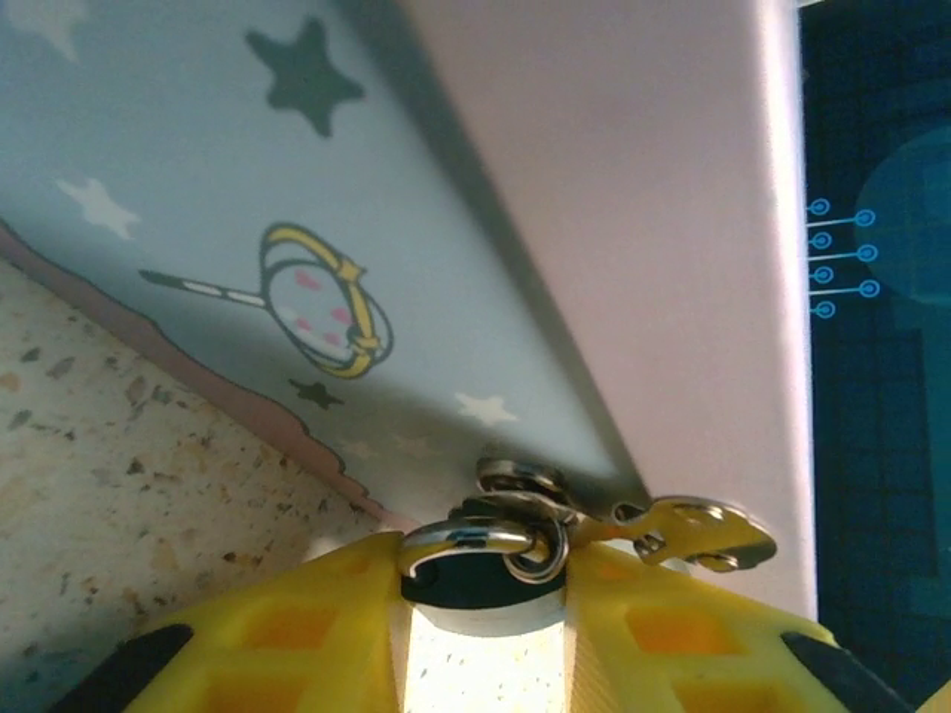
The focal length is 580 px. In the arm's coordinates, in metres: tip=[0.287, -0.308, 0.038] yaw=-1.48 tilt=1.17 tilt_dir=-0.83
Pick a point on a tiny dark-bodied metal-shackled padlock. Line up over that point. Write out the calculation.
Tiny dark-bodied metal-shackled padlock: at (480, 578)
Spot straight below the gripper: (483, 568)
Offset right in the picture ~ -0.009 m
Offset up in the picture ~ 0.002 m
Picture right, in the arm's axes = (cos(yaw), sin(yaw)) = (cos(-1.48), sin(-1.48)) = (0.091, -0.996)
Picture up, in the arm's axes = (-sin(yaw), cos(yaw)) = (0.996, 0.091)
Move = offset right * picture right + offset up * picture up = -0.009 * (0.091, -0.996) + 0.002 * (0.996, 0.091) = (0.001, 0.009) m
New position = tip + move = (0.287, -0.308) + (0.001, 0.009) = (0.288, -0.299) m
Length of the move = sqrt(0.001**2 + 0.009**2) = 0.009 m
Lined up before moving (within 0.02 m)? 0.009 < 0.02, so yes
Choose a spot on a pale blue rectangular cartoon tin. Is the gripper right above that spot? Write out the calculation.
Pale blue rectangular cartoon tin: at (223, 162)
Spot straight below the gripper: (483, 568)
Offset right in the picture ~ -0.055 m
Offset up in the picture ~ 0.045 m
Picture right, in the arm's axes = (cos(yaw), sin(yaw)) = (cos(-1.48), sin(-1.48)) = (0.091, -0.996)
Picture up, in the arm's axes = (-sin(yaw), cos(yaw)) = (0.996, 0.091)
Move = offset right * picture right + offset up * picture up = -0.055 * (0.091, -0.996) + 0.045 * (0.996, 0.091) = (0.040, 0.059) m
New position = tip + move = (0.287, -0.308) + (0.040, 0.059) = (0.327, -0.249) m
Length of the move = sqrt(0.040**2 + 0.059**2) = 0.071 m
Lined up (within 0.02 m)? 0.071 >= 0.02, so no
